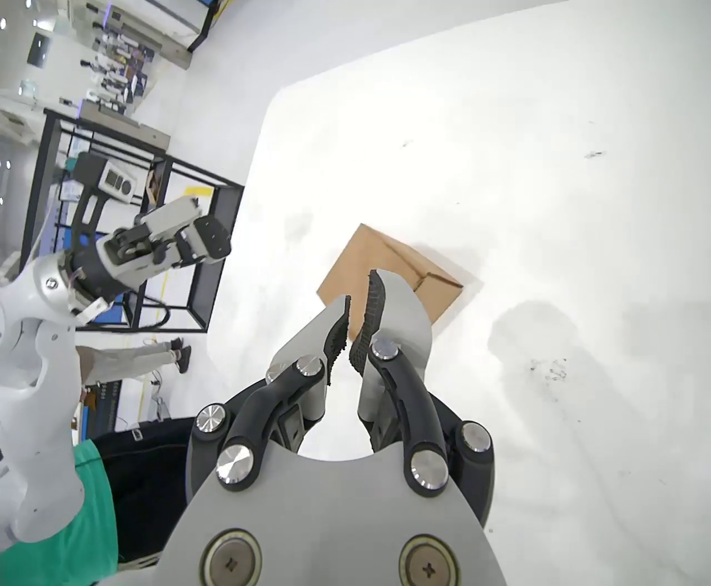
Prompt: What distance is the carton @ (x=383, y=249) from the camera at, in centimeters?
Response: 22.9

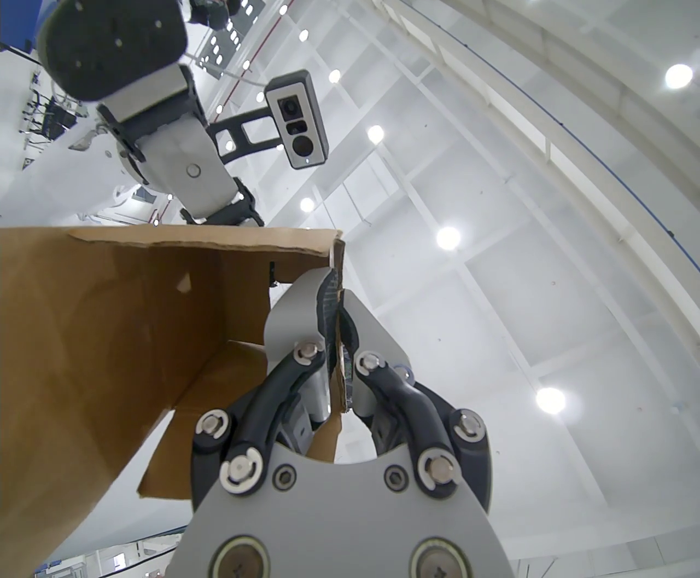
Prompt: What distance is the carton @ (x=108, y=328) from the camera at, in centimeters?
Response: 13.6

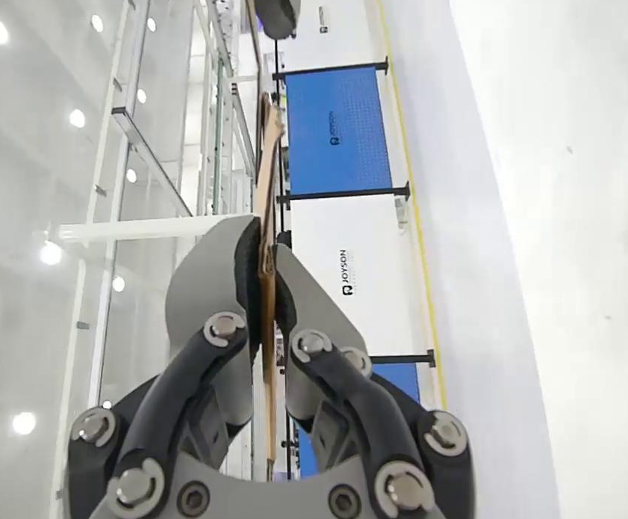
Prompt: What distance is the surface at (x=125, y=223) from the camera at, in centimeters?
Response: 320.3

